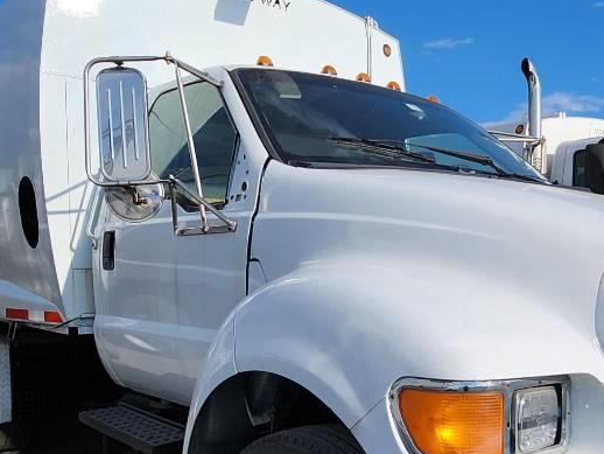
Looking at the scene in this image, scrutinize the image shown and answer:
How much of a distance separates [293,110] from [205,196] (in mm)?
514

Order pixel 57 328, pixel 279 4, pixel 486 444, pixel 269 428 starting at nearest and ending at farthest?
pixel 486 444, pixel 269 428, pixel 57 328, pixel 279 4

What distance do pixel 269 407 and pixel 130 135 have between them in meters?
1.23

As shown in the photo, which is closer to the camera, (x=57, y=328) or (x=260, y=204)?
(x=260, y=204)

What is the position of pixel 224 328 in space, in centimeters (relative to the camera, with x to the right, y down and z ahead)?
(-26, 35, 265)

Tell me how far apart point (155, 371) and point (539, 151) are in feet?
14.8

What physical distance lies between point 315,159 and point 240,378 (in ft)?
2.95

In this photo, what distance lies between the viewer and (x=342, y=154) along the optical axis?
3.10m

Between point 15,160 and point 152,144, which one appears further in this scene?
point 15,160

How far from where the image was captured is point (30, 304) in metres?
4.61

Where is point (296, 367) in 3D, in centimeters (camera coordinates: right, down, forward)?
(-1, 40, 221)

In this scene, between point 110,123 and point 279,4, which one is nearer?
point 110,123

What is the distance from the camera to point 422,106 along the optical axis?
3.86m

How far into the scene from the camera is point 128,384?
4013mm

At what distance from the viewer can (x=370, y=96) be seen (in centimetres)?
371

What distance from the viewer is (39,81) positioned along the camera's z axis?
443 cm

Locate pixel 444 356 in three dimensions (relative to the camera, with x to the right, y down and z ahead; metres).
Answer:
(0.34, 0.31, 1.80)

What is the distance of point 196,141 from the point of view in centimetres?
353

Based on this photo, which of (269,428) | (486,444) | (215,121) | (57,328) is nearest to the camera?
(486,444)

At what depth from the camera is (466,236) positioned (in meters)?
2.27

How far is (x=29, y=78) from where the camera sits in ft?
14.9

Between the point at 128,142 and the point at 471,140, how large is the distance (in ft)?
5.06

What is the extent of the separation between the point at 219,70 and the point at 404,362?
2047 millimetres
